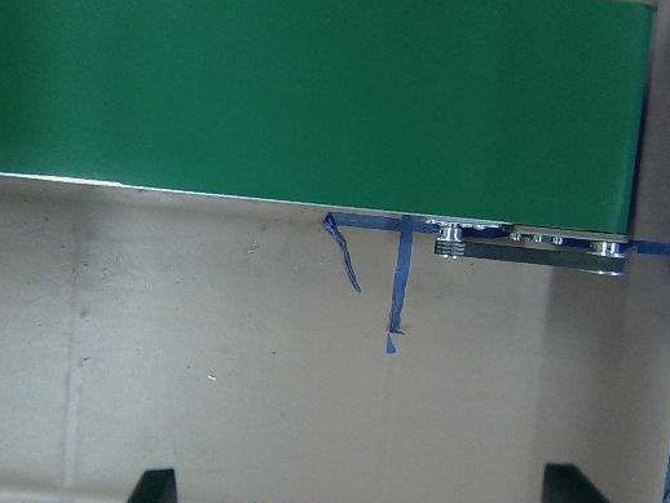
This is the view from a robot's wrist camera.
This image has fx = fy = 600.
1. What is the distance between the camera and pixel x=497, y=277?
Around 0.475 m.
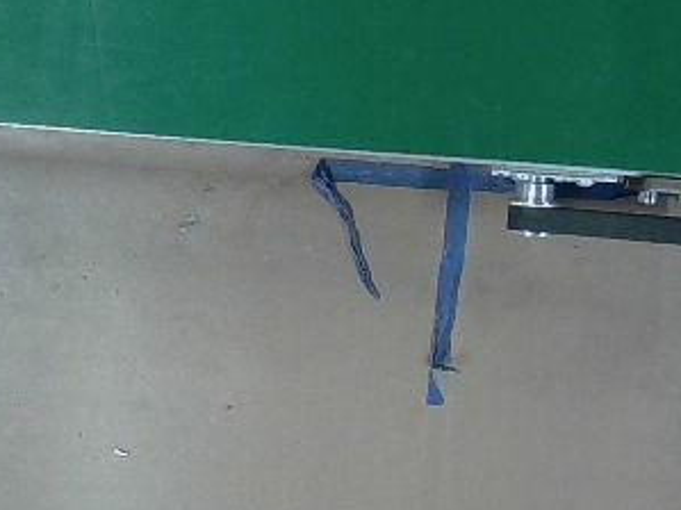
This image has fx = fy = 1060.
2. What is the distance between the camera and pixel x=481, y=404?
Around 0.478 m.
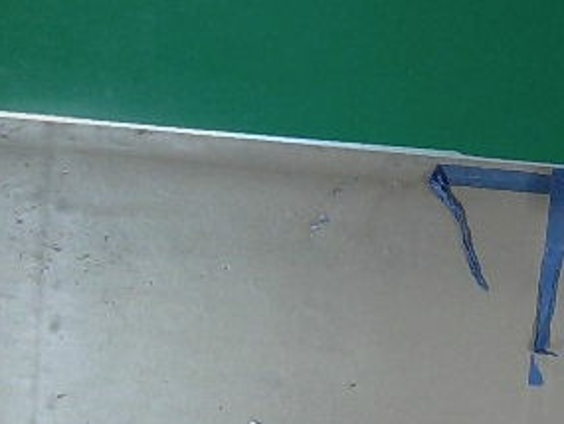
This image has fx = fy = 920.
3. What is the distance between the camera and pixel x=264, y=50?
Around 0.385 m.
